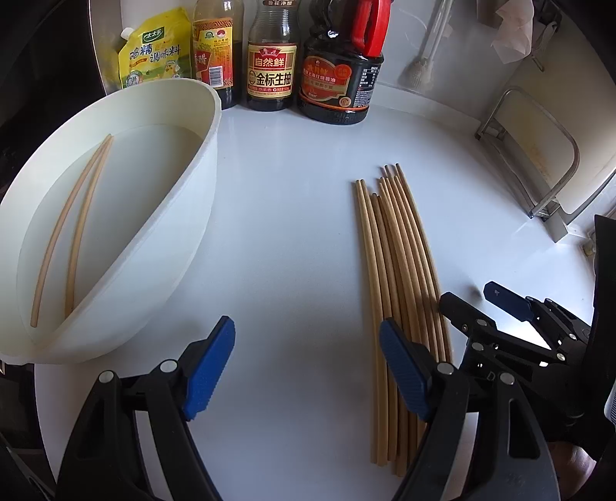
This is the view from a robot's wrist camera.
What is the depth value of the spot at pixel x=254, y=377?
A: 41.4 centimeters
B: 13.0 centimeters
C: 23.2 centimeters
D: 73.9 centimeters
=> B: 13.0 centimeters
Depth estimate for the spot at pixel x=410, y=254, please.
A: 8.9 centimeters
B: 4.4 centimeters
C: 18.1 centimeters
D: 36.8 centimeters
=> C: 18.1 centimeters
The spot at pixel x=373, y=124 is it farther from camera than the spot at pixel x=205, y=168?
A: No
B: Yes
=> B: Yes
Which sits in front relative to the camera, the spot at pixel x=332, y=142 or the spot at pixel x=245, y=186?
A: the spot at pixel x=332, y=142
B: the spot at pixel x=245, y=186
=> B: the spot at pixel x=245, y=186
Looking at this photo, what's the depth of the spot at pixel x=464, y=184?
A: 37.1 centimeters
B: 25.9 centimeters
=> B: 25.9 centimeters
